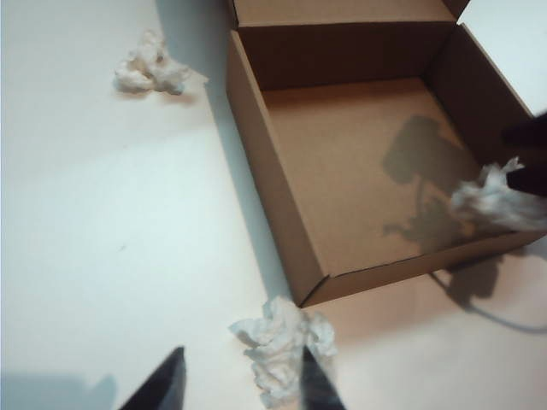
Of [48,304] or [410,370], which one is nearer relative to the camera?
[48,304]

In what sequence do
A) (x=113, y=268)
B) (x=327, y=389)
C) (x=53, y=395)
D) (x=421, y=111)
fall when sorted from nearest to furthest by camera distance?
(x=327, y=389) → (x=53, y=395) → (x=113, y=268) → (x=421, y=111)

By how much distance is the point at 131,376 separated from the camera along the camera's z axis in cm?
21.2

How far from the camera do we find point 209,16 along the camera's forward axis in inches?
14.19

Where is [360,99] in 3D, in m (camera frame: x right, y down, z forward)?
(0.071, -0.096, 0.349)

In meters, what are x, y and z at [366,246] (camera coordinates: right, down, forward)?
(0.061, 0.029, 0.278)

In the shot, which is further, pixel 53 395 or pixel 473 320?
pixel 473 320

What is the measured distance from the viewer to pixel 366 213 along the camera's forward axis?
0.291 meters

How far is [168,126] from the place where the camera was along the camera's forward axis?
0.964 ft

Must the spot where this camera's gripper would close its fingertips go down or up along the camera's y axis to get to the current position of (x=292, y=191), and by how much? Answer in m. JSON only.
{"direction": "up", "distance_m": 0.046}

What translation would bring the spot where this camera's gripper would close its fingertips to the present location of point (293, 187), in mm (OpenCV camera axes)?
(16, -48, 122)

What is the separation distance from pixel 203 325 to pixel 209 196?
0.291 ft

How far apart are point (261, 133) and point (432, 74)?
0.211 metres

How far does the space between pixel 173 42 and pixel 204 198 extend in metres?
0.155

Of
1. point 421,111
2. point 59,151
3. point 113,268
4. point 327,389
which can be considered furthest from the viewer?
point 421,111

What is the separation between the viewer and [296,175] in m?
0.295

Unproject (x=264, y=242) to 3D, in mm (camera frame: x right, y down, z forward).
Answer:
(-11, 25, 265)

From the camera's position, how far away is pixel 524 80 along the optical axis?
1.378 feet

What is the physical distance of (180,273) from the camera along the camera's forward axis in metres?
0.244

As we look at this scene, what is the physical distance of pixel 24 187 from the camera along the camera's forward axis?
248mm

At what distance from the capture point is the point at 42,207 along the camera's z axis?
0.245 metres

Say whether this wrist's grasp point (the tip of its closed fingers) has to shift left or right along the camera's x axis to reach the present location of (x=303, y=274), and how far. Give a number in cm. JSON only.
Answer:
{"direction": "right", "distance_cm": 2.2}

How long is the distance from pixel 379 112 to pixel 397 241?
0.125 m

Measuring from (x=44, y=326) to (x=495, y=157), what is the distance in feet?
1.110

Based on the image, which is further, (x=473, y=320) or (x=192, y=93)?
(x=192, y=93)

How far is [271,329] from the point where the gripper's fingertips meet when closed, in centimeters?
13.5

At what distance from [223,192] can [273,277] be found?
70 mm
